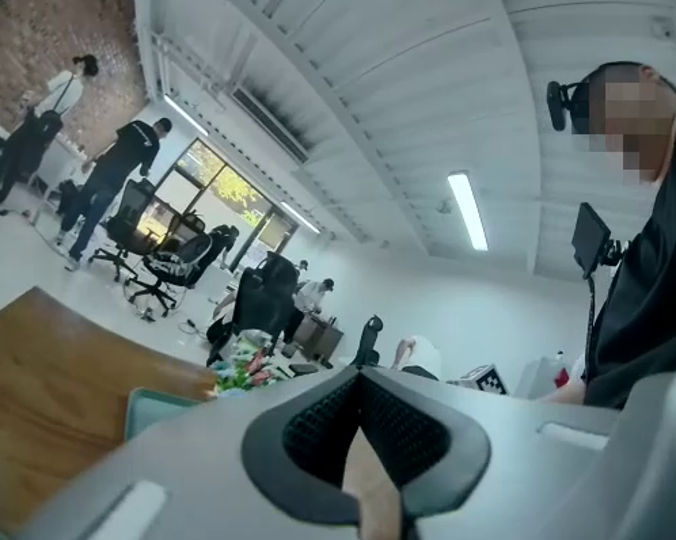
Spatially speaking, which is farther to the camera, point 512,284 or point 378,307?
point 378,307

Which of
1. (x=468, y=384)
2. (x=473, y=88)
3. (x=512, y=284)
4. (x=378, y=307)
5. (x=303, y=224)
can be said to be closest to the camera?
(x=468, y=384)

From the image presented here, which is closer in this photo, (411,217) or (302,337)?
(411,217)

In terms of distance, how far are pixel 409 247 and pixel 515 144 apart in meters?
2.757

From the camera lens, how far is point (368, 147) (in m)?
2.221

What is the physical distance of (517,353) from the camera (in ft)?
6.372

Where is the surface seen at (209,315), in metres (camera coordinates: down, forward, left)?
(0.690, 2.848, 1.954)

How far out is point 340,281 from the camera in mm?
4582

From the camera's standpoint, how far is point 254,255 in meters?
5.300

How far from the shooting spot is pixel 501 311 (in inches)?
91.38

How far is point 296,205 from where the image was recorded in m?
5.131

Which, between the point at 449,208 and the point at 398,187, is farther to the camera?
the point at 398,187

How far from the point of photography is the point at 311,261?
552.5 cm

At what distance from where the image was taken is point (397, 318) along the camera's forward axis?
3.316 m

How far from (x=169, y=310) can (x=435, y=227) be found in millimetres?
3914

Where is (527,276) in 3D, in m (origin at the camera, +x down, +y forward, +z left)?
(0.104, 2.270, -2.744)

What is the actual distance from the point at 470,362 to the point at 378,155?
300.6cm

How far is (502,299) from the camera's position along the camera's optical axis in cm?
237.9

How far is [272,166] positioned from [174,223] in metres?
2.783

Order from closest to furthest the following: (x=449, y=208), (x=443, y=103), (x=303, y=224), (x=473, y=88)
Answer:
(x=473, y=88), (x=443, y=103), (x=449, y=208), (x=303, y=224)

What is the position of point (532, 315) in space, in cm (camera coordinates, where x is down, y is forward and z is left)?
(63.2, 201.3, -258.1)

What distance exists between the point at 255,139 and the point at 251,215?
8.503ft

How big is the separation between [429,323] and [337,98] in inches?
128.56
